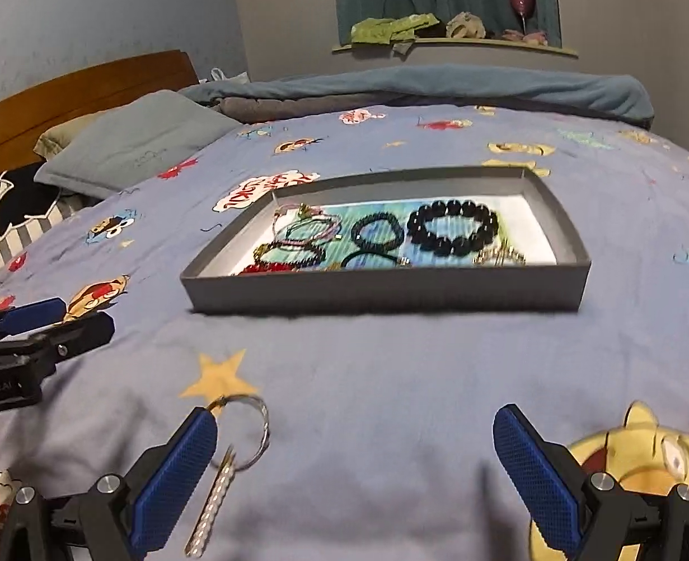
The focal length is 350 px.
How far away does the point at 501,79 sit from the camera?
948 mm

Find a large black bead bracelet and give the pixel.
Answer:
(454, 227)

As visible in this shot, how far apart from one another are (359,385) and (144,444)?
0.453 feet

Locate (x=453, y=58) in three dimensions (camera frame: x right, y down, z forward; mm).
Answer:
(683, -1457, 1811)

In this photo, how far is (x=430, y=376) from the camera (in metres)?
0.162

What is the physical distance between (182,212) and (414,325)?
43.7 cm

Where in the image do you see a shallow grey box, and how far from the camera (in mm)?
(384, 293), 209 mm

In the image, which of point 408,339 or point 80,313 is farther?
point 80,313

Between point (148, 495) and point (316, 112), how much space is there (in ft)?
4.120

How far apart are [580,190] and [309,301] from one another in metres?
0.353

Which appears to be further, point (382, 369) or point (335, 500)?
point (382, 369)

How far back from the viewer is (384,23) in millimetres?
1826

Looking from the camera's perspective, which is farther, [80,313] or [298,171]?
[298,171]

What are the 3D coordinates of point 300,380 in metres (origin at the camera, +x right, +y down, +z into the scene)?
(-0.025, 0.055, 0.183)

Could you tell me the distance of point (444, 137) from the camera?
0.621 m

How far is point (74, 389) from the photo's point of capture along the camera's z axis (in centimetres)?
20.2

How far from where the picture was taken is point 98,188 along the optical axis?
0.707 meters

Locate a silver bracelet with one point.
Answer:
(239, 462)

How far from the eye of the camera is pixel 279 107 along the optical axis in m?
1.162

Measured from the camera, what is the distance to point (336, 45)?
1.948m
